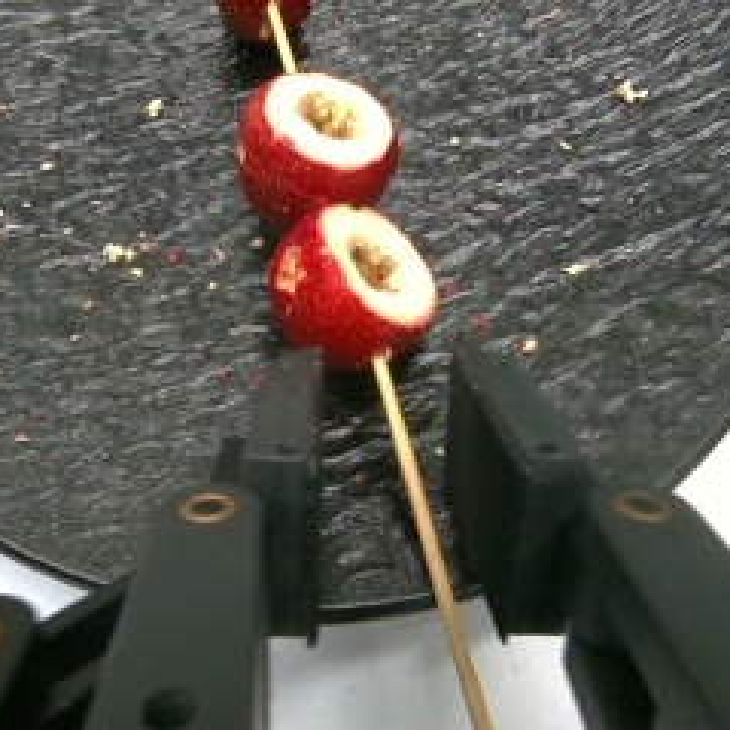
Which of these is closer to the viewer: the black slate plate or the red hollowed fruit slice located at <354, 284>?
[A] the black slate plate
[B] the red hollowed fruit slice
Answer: [B]
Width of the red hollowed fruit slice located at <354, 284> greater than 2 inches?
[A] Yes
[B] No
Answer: [B]
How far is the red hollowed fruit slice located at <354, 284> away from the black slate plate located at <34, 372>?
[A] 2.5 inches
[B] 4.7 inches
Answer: [A]
